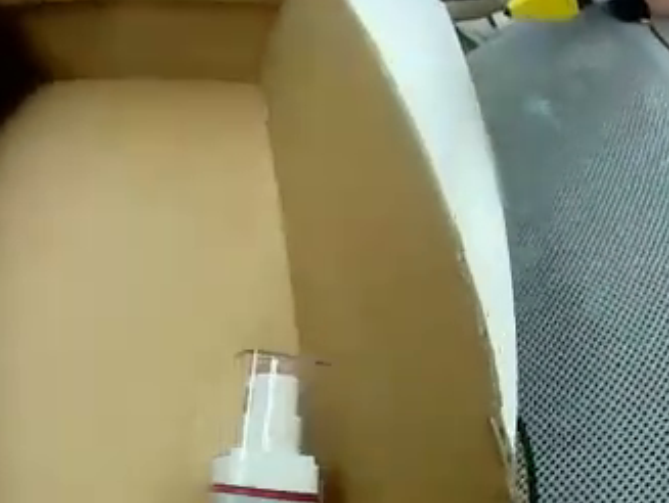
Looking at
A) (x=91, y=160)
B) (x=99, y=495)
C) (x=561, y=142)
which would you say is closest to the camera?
(x=99, y=495)

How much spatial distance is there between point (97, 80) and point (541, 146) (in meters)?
0.29

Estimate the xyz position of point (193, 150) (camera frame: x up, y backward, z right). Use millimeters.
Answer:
(47, -184, -62)

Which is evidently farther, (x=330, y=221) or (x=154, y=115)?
(x=154, y=115)

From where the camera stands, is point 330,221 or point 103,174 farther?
point 103,174

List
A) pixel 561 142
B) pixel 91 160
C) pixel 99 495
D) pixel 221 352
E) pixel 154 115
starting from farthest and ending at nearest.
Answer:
pixel 561 142
pixel 154 115
pixel 91 160
pixel 221 352
pixel 99 495

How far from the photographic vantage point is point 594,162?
0.26 metres

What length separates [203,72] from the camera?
0.662 feet

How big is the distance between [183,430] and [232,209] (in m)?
0.09

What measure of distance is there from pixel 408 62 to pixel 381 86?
0.760 ft

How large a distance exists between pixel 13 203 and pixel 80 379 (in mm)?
83

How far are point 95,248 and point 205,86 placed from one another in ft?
0.35

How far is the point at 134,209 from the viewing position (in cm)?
15.9

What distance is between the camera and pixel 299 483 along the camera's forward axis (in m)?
0.10

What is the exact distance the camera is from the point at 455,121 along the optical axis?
283 millimetres

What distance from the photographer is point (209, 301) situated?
15.1 cm

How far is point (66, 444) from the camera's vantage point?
0.11 meters

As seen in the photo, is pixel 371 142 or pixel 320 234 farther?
pixel 320 234

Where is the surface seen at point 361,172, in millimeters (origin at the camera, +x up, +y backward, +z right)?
(21, -116, 8)

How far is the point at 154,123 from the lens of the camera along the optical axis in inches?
7.29

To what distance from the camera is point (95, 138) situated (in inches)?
6.68

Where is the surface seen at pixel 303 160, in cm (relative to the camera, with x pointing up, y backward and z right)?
(3.3, -15.6, -1.0)

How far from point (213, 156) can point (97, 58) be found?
81mm
